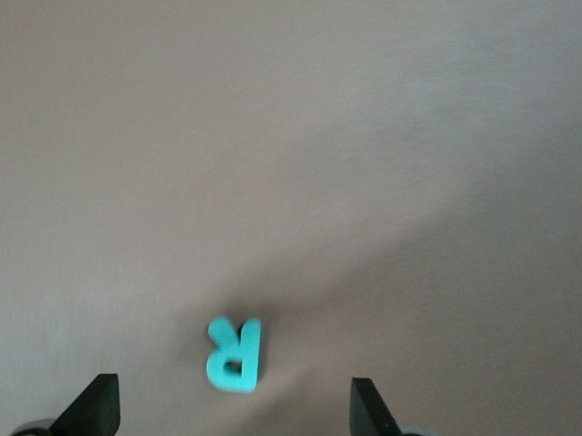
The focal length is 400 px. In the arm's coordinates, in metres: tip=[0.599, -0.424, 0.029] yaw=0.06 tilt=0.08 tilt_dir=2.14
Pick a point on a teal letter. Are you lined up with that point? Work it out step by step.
Teal letter: at (233, 363)
Where the gripper would land: (241, 373)
Gap right in the picture ≈ -0.005 m
Gap up in the picture ≈ 0.003 m
Picture right, in the arm's axes = (cos(yaw), sin(yaw)) = (cos(0.06), sin(0.06)) = (0.998, 0.060)
Picture up, in the arm's axes = (-sin(yaw), cos(yaw)) = (-0.060, 0.998)
Move = gap right × picture right + gap up × picture up = -0.005 × (0.998, 0.060) + 0.003 × (-0.060, 0.998) = (-0.005, 0.003) m
New position = tip + move = (0.599, -0.424) + (-0.005, 0.003) = (0.594, -0.421) m
Length of the move = √((-0.005)² + 0.003²) = 0.006 m
Lined up (within 0.02 m)? 0.006 < 0.02, so yes
